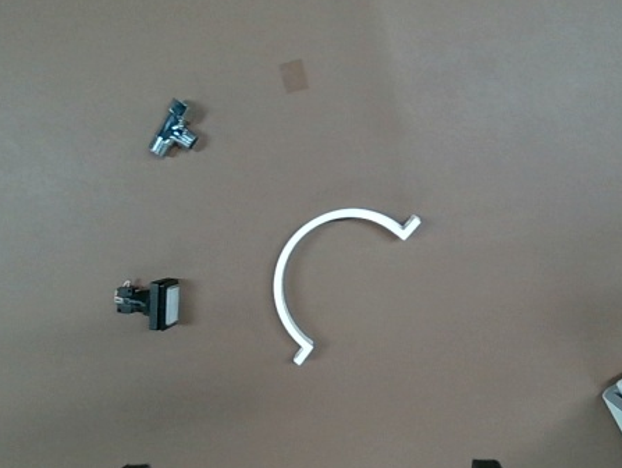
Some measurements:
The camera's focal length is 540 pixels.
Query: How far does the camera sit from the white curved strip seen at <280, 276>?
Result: About 55.9 cm.
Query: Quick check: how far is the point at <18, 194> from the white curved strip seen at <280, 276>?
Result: roughly 28.6 cm
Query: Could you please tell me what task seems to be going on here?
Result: A robot or hand-held gripper seems to be positioned above a few small parts, perhaps to pick one up.
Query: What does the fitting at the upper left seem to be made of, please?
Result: Shiny metal
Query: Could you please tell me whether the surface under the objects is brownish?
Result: Yes, the surface is a brownish colour.
